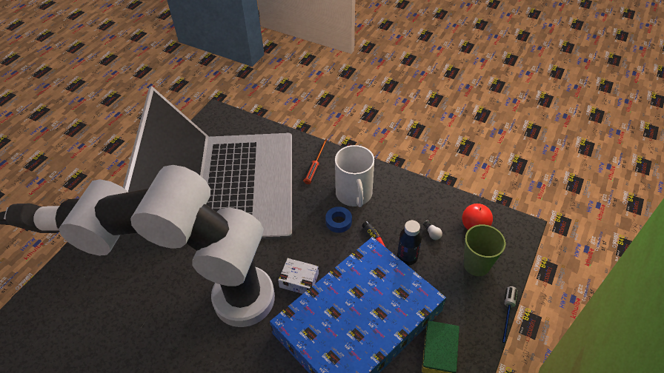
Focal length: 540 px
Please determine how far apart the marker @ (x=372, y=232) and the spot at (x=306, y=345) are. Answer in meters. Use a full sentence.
The segment joining the marker @ (x=372, y=232) and the spot at (x=306, y=345) has a length of 0.310 m.
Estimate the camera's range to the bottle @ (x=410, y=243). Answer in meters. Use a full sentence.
The camera's distance to the bottle @ (x=410, y=243) comes out to 1.086 m.
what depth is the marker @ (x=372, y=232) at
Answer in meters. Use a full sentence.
The camera is separated from the marker @ (x=372, y=232) by 1.182 m.
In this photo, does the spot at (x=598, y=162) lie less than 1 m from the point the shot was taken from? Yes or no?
No
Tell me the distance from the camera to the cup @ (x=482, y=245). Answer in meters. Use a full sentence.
Seen from the camera, the cup @ (x=482, y=245) lies at a depth of 1.135 m.
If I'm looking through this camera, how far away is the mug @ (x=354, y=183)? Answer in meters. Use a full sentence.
The z-distance from the camera to the mug @ (x=354, y=183) is 1.187 m.
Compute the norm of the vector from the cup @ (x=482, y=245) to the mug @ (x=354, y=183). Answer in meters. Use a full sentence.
The actual distance between the cup @ (x=482, y=245) and the mug @ (x=354, y=183) is close to 0.304 m.
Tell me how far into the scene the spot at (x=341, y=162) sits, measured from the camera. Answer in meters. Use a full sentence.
Looking through the camera, the spot at (x=341, y=162) is about 1.241 m away.
